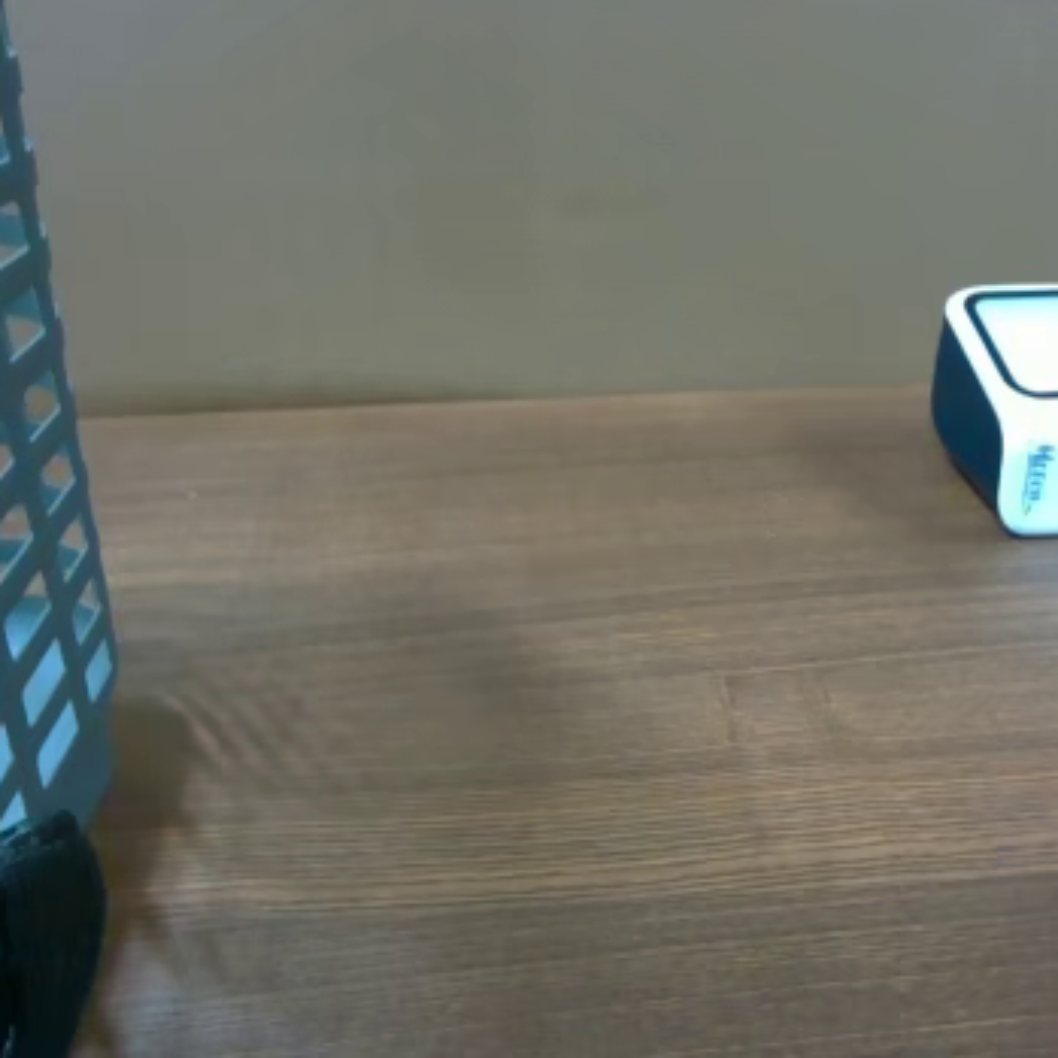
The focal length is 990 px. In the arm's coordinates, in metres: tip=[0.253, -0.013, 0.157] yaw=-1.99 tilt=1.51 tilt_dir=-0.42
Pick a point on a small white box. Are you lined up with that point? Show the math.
Small white box: pixel (1056, 419)
Going straight down, the gripper lands: below the image
Error right in the image ≈ 0.200 m
Error up in the image ≈ 0.347 m
Image right, in the arm's axes = (cos(yaw), sin(yaw)) = (cos(-1.99), sin(-1.99)) = (-0.407, -0.913)
Image up, in the arm's axes = (-sin(yaw), cos(yaw)) = (0.913, -0.407)
Move = error right · image right + error up · image up = 0.200 · (-0.407, -0.913) + 0.347 · (0.913, -0.407) = (0.235, -0.324) m
Goal = tip + move = (0.253, -0.013) + (0.235, -0.324) = (0.488, -0.337) m
Length of the move = √(0.235² + (-0.324)²) = 0.400 m
Lined up (within 0.02 m)? 0.400 ≥ 0.02, so no
